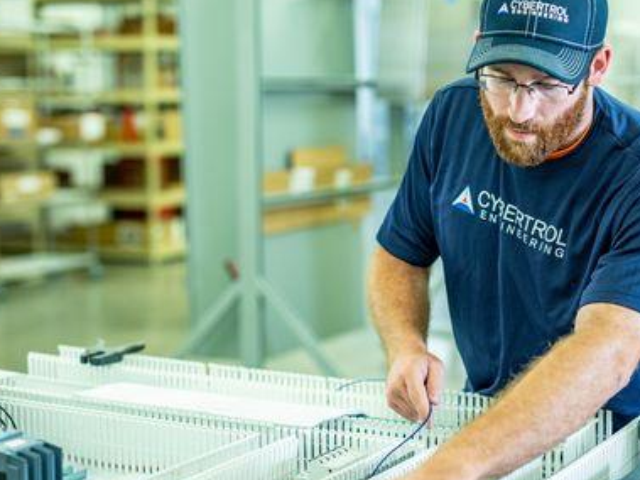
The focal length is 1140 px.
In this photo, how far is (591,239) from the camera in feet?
6.02

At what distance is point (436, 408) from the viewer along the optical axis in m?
1.71

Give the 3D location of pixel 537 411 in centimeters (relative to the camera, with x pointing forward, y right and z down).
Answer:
(147, 28, 22)

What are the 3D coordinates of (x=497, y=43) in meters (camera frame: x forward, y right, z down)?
(1.69, 0.26, -0.29)

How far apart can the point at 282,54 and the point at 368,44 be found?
764 millimetres

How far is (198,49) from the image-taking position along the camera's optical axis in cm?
534

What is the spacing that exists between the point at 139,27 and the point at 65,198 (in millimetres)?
1683

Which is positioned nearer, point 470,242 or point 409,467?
point 409,467

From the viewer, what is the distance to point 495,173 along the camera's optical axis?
1.96 metres

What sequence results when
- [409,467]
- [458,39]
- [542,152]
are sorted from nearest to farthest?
[409,467] → [542,152] → [458,39]

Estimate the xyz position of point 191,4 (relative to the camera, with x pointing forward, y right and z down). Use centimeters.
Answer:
(534, -60, -110)

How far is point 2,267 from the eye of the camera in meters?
8.79

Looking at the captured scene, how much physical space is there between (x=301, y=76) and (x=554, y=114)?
12.7ft

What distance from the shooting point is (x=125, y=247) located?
1013 cm

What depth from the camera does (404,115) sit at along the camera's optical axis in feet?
21.2

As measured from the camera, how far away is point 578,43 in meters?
1.68

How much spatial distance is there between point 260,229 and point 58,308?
3.35 m

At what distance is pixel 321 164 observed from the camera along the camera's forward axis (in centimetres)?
578

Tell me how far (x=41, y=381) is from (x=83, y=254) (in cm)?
810

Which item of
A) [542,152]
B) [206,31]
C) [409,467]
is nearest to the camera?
[409,467]

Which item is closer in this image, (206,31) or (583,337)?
(583,337)

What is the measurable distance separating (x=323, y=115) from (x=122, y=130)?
4364 mm

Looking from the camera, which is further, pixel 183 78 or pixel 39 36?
pixel 39 36
